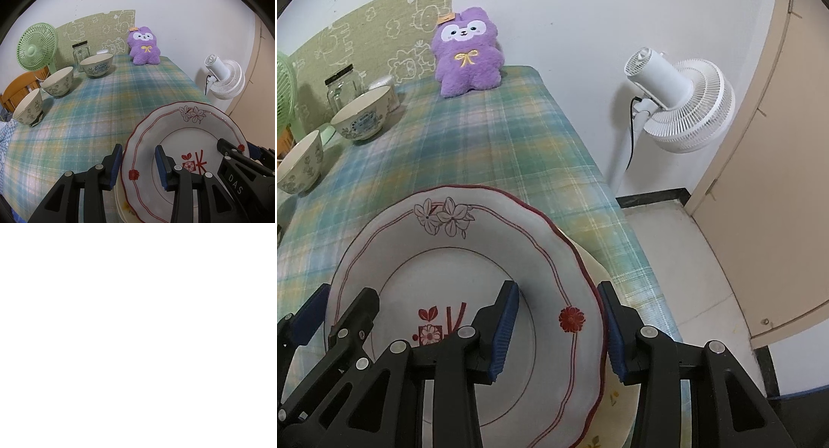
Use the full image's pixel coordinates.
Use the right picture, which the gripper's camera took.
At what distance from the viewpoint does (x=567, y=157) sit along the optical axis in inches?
10.09

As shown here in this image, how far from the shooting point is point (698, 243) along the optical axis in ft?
3.390

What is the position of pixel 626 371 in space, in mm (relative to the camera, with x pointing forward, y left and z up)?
(63, -24, -49)

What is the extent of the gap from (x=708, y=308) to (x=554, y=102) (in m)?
1.029

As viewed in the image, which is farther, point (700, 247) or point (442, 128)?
point (700, 247)

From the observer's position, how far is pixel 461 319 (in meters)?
0.119

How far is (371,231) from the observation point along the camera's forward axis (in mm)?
122

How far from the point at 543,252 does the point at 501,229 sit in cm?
2.9

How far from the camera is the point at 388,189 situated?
0.222 metres

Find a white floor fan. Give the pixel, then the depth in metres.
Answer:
[679,102], 0.430 metres

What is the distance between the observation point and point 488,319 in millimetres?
84

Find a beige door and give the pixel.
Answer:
(785, 196)

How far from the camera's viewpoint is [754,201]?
0.707 metres

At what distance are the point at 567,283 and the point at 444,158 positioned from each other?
0.230 metres

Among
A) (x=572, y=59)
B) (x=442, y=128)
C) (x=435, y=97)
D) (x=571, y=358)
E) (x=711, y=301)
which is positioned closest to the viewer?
(x=571, y=358)

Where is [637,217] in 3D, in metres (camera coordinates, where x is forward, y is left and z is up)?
(1.112, -0.420, 0.033)

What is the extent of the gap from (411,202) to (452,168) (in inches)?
4.83

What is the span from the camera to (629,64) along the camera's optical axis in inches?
16.93

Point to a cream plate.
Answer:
(610, 416)

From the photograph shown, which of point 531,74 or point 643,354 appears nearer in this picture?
point 643,354
